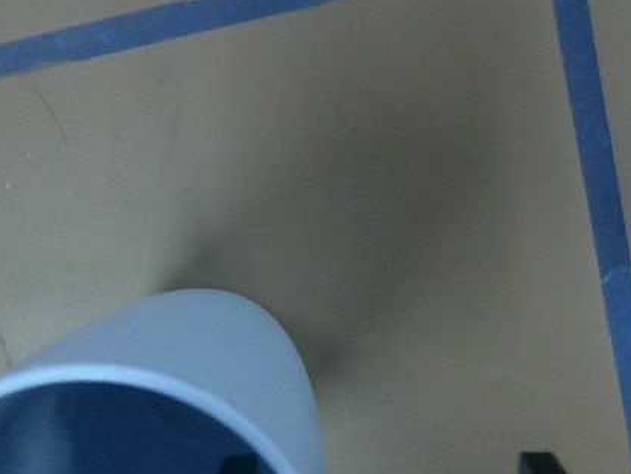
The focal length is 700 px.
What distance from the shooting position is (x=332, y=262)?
213 millimetres

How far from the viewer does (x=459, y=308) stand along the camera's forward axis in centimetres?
21.3

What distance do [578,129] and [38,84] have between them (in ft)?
0.523

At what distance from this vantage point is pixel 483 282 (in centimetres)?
21.1

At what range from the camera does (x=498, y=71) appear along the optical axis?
201 mm

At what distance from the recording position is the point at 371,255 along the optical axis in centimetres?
21.2

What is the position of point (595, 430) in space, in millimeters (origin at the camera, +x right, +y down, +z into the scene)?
(88, 61, 217)

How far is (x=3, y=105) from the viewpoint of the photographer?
0.210 metres

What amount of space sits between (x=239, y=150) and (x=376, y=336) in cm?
7.0

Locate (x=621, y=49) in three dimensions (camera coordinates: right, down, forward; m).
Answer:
(0.088, -0.054, 0.198)

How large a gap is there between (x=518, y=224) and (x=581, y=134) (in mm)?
32

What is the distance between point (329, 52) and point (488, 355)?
0.340 feet

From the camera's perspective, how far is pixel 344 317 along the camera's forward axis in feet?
0.706

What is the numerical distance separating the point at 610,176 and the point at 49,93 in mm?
168

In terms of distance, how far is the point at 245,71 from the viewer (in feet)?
0.672

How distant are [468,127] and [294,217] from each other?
5.8 cm

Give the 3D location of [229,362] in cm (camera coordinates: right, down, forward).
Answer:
(-1.7, 2.4, 13.7)

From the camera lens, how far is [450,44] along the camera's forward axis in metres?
0.201
